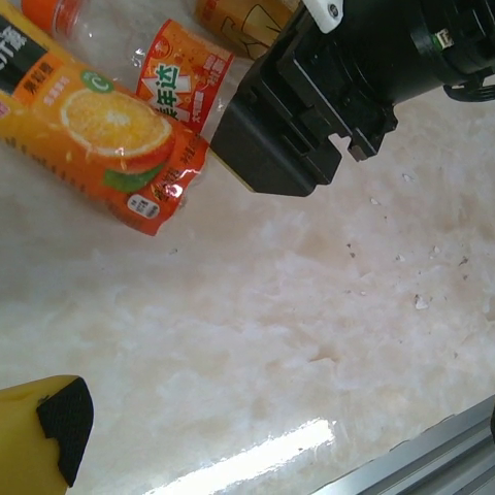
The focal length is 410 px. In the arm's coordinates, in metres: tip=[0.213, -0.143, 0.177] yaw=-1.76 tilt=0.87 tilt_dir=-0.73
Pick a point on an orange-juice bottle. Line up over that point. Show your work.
Orange-juice bottle: at (78, 129)
Where the gripper would land: (139, 374)
Error right in the image ~ -0.050 m
Error up in the image ~ 0.110 m
Image right, in the arm's axes = (cos(yaw), sin(yaw)) = (cos(-1.76), sin(-1.76)) = (-0.188, -0.982)
Image up, in the arm's axes = (-sin(yaw), cos(yaw)) = (0.982, -0.188)
Move = error right * image right + error up * image up = -0.050 * (-0.188, -0.982) + 0.110 * (0.982, -0.188) = (0.117, 0.028) m
New position = tip + move = (0.213, -0.143) + (0.117, 0.028) = (0.330, -0.115) m
Distance to move = sqrt(0.117**2 + 0.028**2) = 0.120 m
Already lined up (within 0.02 m)? 0.120 >= 0.02, so no
